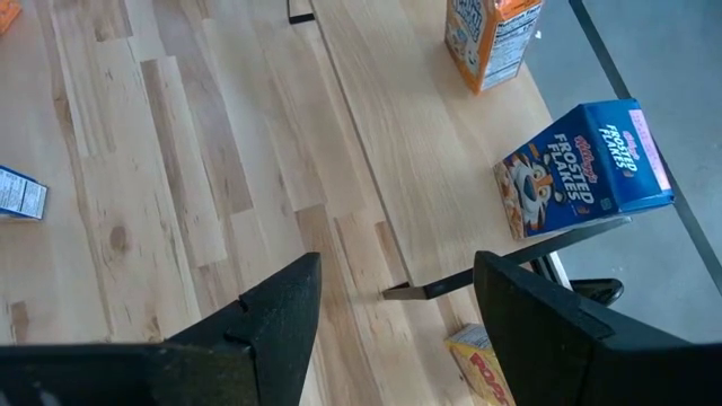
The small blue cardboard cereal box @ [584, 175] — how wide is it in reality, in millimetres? 73 millimetres or so.
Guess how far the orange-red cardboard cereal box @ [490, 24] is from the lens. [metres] 0.276 metres or so.
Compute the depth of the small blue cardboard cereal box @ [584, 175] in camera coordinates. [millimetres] Close to 239 millimetres.
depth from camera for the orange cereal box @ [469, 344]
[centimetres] Somewhere near 38.1 centimetres.
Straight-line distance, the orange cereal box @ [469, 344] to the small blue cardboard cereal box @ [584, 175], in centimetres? Just about 22.1 centimetres.
